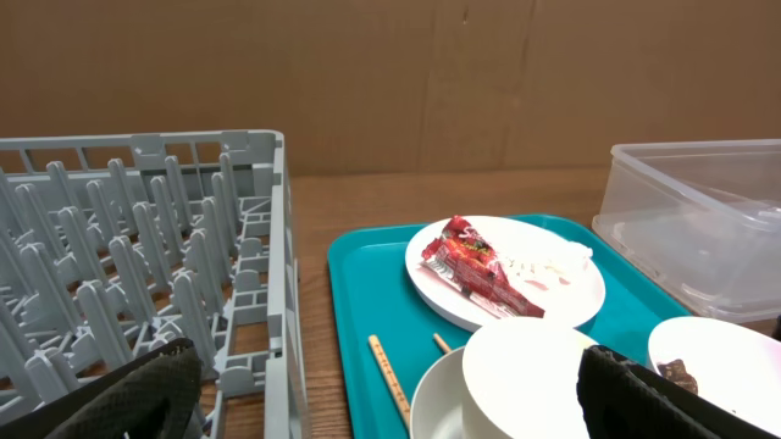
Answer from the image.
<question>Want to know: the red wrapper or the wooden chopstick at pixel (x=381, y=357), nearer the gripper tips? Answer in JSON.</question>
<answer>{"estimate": "wooden chopstick"}</answer>
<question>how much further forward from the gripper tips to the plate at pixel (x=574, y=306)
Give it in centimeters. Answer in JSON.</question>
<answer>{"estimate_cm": 21.3}</answer>
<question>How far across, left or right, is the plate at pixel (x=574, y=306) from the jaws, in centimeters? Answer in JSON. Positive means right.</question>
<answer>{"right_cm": 16.3}</answer>
